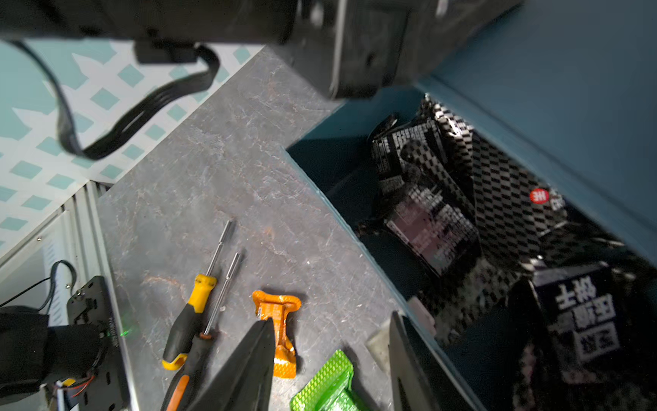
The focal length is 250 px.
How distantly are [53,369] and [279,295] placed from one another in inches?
10.78

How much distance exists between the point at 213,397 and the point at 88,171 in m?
0.650

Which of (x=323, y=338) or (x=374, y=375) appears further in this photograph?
(x=323, y=338)

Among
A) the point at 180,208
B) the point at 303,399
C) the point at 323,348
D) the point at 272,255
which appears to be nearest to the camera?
the point at 303,399

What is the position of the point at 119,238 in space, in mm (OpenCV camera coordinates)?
(-369, 54, 448)

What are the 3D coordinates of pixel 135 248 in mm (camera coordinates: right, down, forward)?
(-326, 66, 430)

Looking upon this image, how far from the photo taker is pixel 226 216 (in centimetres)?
39.5

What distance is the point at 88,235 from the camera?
47.3cm

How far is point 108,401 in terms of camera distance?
0.346m

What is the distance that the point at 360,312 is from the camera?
0.299 metres

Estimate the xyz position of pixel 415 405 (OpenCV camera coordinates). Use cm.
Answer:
(2.6, 5.5, 7.7)

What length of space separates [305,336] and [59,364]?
300mm

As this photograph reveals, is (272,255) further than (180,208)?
No

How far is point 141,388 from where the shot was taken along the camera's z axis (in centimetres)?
35.0

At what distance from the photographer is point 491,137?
9.1cm

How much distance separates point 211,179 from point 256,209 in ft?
0.358

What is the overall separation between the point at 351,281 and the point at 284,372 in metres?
0.120

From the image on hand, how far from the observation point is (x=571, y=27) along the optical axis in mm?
96

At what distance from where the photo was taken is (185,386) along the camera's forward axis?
1.002ft

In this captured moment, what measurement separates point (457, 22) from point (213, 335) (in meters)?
0.390

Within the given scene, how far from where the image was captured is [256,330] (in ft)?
0.278

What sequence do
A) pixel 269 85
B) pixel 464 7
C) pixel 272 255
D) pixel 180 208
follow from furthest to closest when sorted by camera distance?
pixel 269 85 → pixel 180 208 → pixel 272 255 → pixel 464 7

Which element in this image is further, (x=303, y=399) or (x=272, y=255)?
(x=272, y=255)
